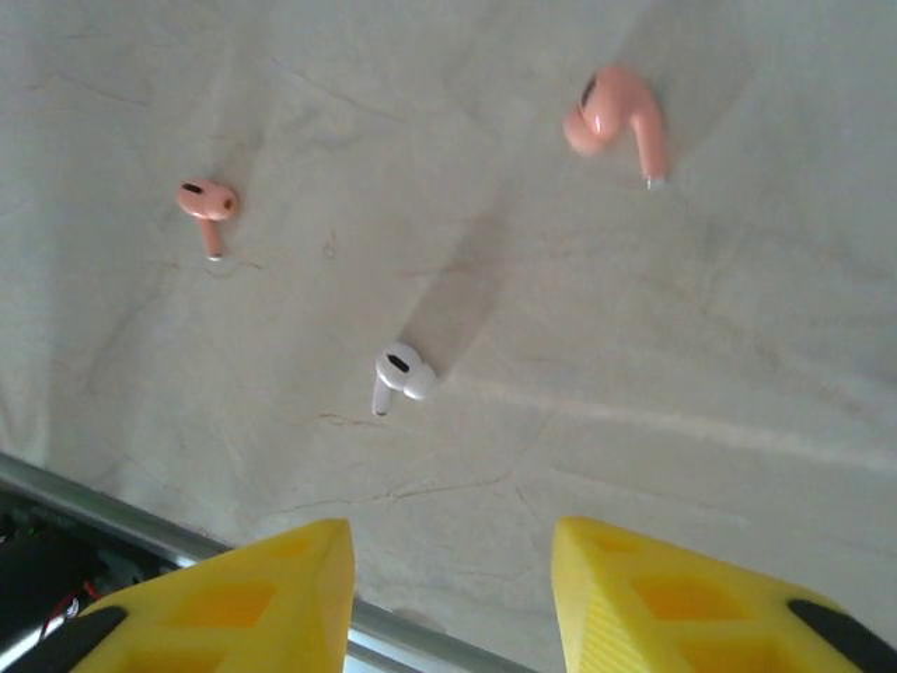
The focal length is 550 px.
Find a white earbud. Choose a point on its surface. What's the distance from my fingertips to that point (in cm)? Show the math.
Where the fingertips would meet: at (450, 546), depth ≈ 9.3 cm
White earbud: at (402, 372), depth ≈ 19.3 cm
Ahead = object depth − fingertip depth = 19.3 − 9.3 = 10.0 cm
Right of the fingertips ≈ -1.5 cm
Down from the fingertips ≈ -2.3 cm
Straight-line distance = √(ahead² + right² + down²) = √(10.0² + (-1.5)² + (-2.3)²) = 10.4 cm
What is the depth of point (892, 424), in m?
0.138
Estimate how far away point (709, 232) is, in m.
0.145
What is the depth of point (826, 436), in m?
0.146
